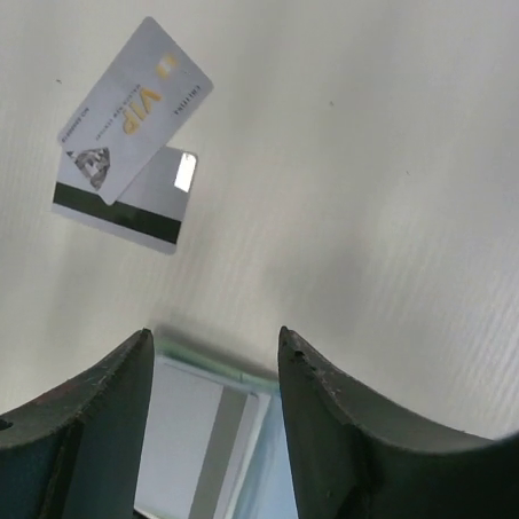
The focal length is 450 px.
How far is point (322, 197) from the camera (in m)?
0.205
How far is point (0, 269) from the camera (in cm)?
28.5
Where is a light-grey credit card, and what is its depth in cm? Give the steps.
Position in the image: (151, 88)
Edges: (75, 173), (182, 50)
Span in pixels = sqrt((182 - 75)^2 + (173 - 50)^2) = 163 px
Actual span: about 8.9 cm
Distance = focal length * actual span / span in pixels = 450 * 8.9 / 163 = 24.6 cm
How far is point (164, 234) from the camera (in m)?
0.238
